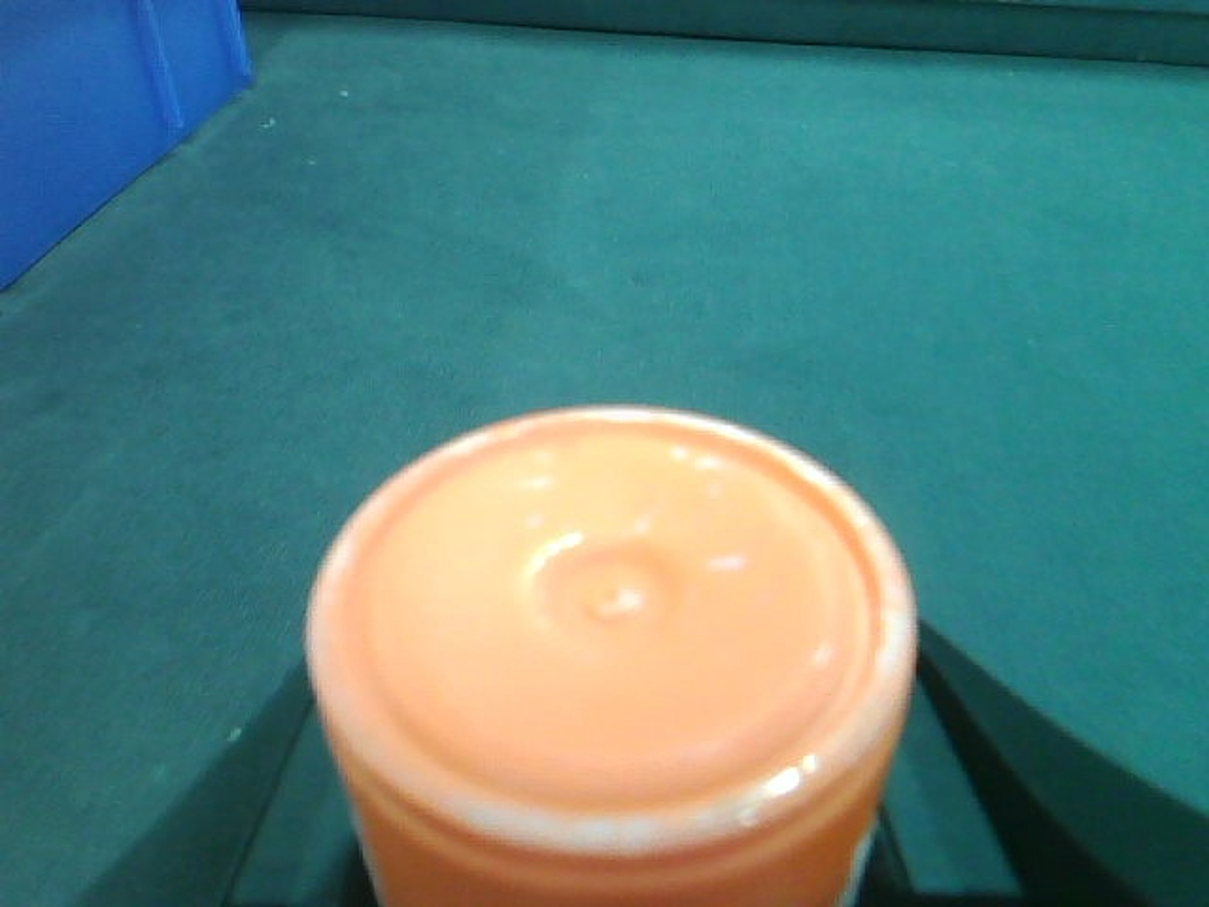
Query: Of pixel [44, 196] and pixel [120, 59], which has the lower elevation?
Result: Pixel [44, 196].
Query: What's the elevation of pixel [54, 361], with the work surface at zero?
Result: 0 mm.
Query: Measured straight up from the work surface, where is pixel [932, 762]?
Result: 182 mm.
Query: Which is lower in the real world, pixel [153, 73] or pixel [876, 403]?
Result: Pixel [876, 403].
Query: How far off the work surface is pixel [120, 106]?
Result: 45 mm.
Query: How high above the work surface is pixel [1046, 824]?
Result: 196 mm.
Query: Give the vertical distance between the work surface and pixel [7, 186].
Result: 45 mm.
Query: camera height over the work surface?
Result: 266 mm.
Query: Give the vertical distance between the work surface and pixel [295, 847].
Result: 188 mm.
